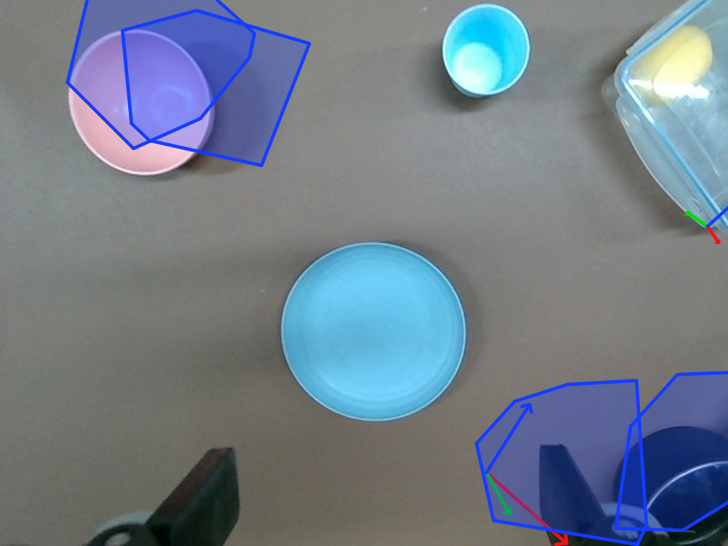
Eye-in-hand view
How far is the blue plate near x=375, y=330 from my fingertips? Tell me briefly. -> Approximately 41.7 centimeters.
